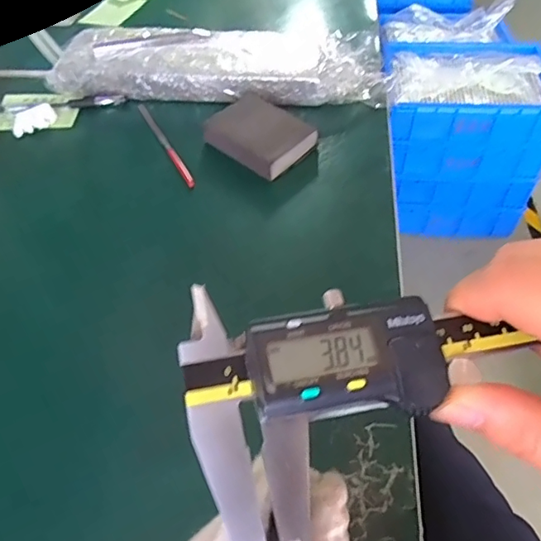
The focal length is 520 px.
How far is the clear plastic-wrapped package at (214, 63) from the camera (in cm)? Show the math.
Endpoints: (52, 67), (385, 76)
Physical size ≈ 38.1 cm
Size in pixels = √((385 − 52)² + (76 − 67)²) = 333 px
Distance from the camera = focal length × physical size ÷ size in pixels = 520 × 38.1 ÷ 333 = 59.5 cm
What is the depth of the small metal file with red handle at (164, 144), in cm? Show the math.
Endpoints: (140, 103), (194, 187)
Physical size ≈ 10.4 cm
Size in pixels = √((194 − 140)² + (187 − 103)²) = 100 px
Distance from the camera = focal length × physical size ÷ size in pixels = 520 × 10.4 ÷ 100 = 54.1 cm
